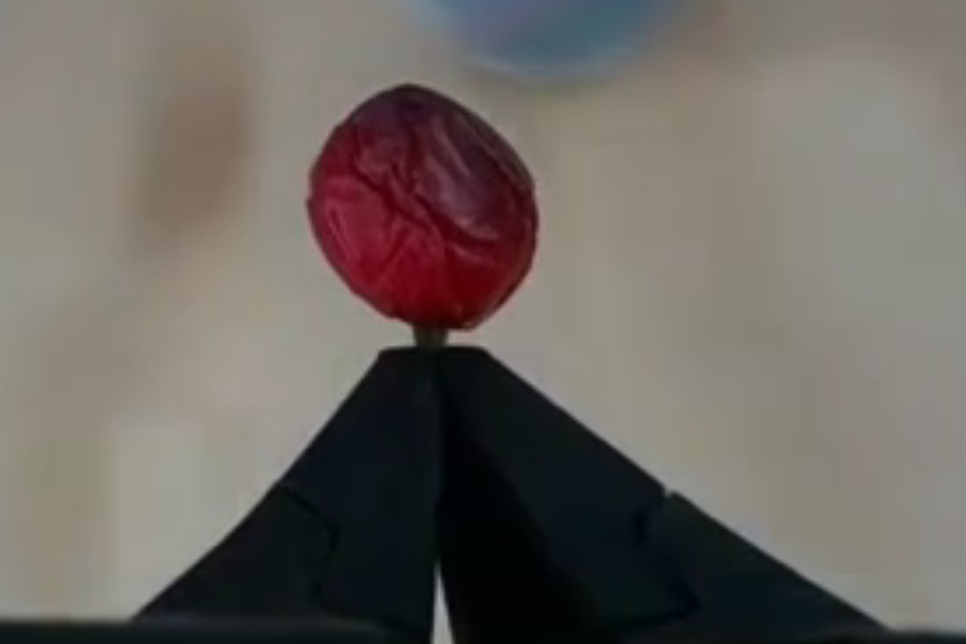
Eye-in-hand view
How much distance separates the camera from the red fruit @ 418,180? Use centimetres. Digits only. Answer: 11.2
Ignore everything else; how wide is the red fruit @ 418,180? Use centimetres. Digits only. Answer: 2.5
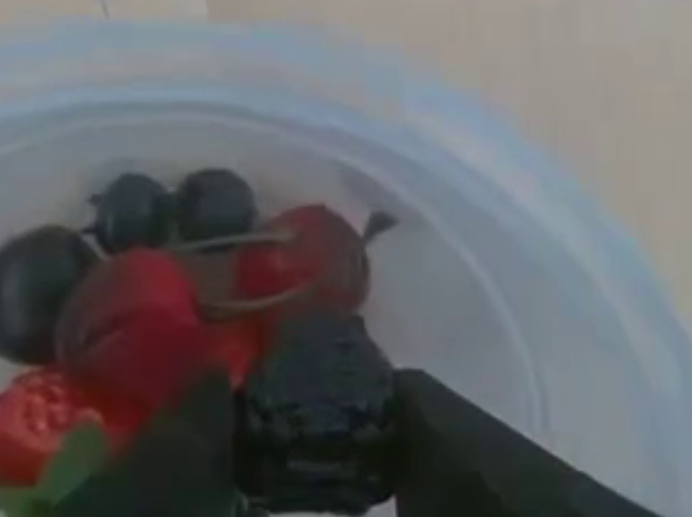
How much distance separates the camera from the dark maroon bumpy fruit @ 314,404? Use centimetres. Digits only. Answer: 9.5
Ignore everything else; how wide is the dark maroon bumpy fruit @ 314,404? Use centimetres. Digits only. Answer: 1.9
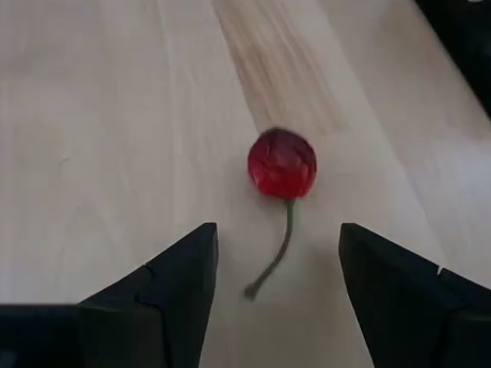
How much distance separates the camera from the red fruit @ 282,158? Use centimetres. Digits only. Answer: 11.5
